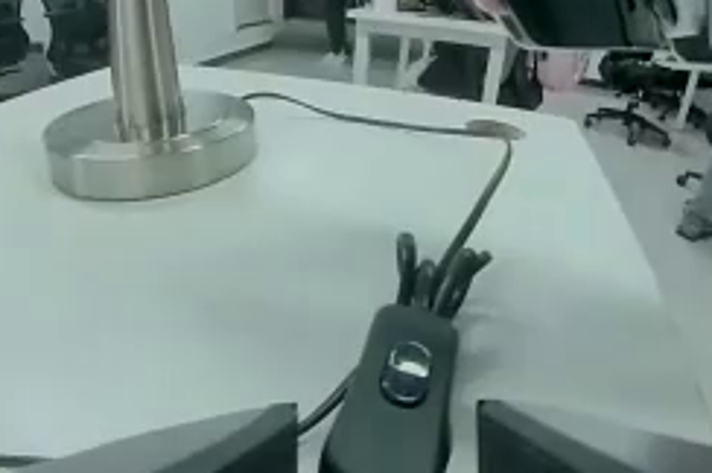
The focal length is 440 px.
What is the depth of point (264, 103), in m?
0.430
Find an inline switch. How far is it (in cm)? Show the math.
Pixel: (395, 410)
Edges: (346, 405), (447, 446)
Apparent size = sqrt((447 - 346)^2 + (446 - 405)^2) = 109 px
Physical size: about 2.5 cm
Distance = focal length * physical size / apparent size = 440 * 2.5 / 109 = 10.1 cm
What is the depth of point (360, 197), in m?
0.270
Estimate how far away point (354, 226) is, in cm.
23.9
